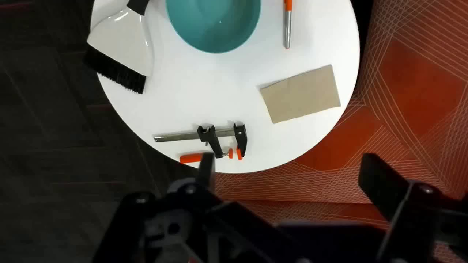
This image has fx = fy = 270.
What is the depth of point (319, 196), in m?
1.200
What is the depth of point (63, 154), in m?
1.900
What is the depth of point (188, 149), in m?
0.757
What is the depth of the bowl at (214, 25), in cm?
49.5
